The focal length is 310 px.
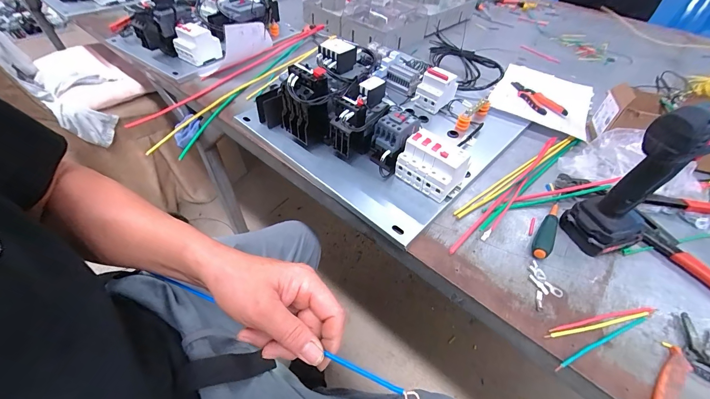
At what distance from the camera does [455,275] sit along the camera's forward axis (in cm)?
41.5

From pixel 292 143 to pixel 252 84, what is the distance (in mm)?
243

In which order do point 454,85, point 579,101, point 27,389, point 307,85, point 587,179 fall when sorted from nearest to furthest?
point 27,389 → point 307,85 → point 587,179 → point 454,85 → point 579,101

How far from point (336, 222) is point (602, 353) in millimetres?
967

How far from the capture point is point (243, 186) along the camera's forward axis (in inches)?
56.34

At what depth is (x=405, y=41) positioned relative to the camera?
3.240 ft

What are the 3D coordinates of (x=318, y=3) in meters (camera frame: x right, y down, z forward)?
(-0.113, -0.609, 0.961)

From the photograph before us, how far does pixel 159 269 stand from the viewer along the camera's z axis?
322mm

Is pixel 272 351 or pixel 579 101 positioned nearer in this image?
pixel 272 351

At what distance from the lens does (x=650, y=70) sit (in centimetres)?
93.2

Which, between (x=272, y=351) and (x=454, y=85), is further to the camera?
(x=454, y=85)

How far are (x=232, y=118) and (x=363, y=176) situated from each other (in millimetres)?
301

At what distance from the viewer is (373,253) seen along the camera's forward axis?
46.98 inches

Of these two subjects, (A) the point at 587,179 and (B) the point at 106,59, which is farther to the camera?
(B) the point at 106,59

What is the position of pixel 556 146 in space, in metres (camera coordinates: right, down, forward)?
(0.406, -0.106, 0.623)

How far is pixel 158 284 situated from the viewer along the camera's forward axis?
45.3 centimetres

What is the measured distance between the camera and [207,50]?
0.727m

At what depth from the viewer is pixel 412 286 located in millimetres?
1111

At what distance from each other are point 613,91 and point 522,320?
20.98 inches

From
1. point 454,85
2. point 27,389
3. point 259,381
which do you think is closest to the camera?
point 27,389

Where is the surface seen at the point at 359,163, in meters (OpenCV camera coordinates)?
(0.009, -0.064, 0.545)

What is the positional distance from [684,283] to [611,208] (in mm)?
149

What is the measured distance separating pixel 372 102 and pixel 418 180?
15.0 centimetres
